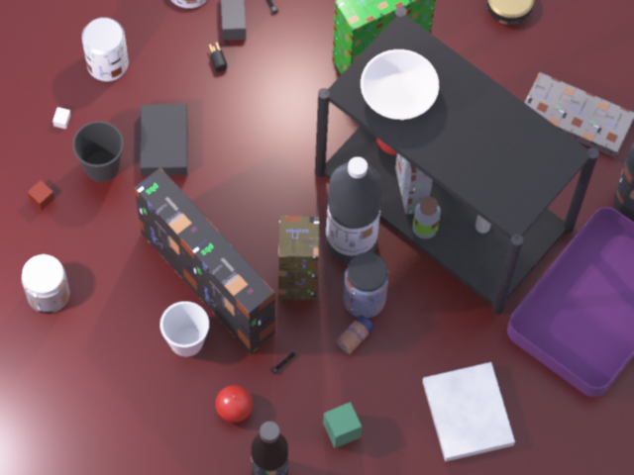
**Question:** How far is the bottle at <353, 210> from where the picture was taken?
**Answer:** 3.40 m

**Question:** What's the camera depth reading for the box at <468, 412>?
**Answer:** 3.50 m

**Question:** Give me the depth of the tray at <583, 307>.
**Answer:** 3.59 m

**Question:** Work out how far the block at <61, 118> is from the camera's viewpoint.
**Answer:** 3.69 m

**Question:** From this vantage point, how far off is the point at <527, 89>?
**Answer:** 3.76 m

